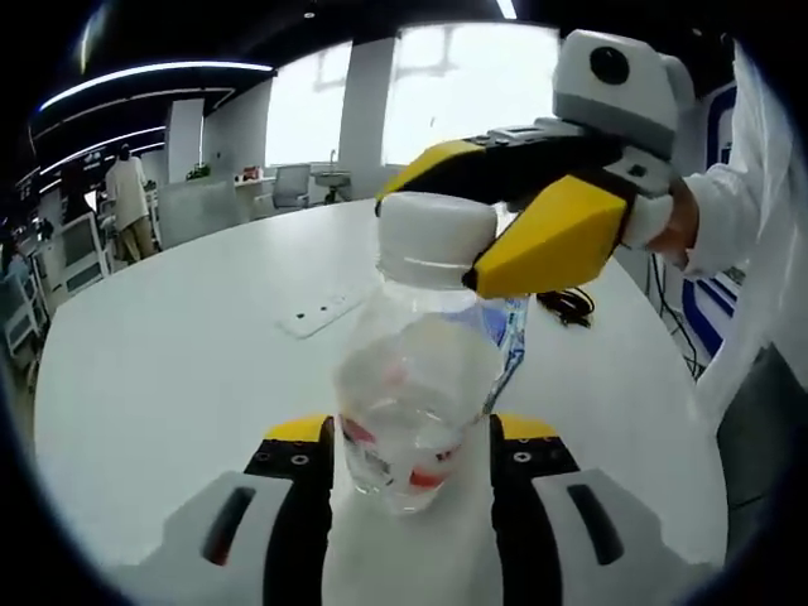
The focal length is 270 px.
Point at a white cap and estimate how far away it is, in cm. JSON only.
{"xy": [433, 234], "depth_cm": 5.9}
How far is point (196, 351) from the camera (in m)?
0.22
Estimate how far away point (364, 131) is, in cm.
254.8
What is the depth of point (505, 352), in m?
0.28
